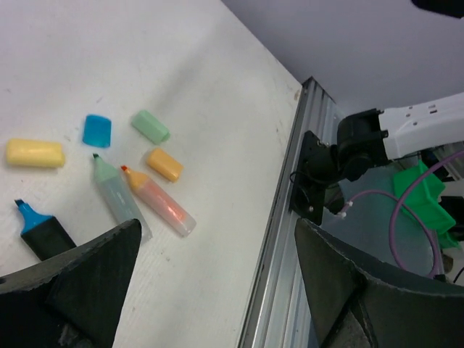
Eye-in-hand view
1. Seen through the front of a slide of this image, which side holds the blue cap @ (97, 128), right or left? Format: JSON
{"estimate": "left"}
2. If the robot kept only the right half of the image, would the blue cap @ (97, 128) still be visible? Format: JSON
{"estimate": "no"}
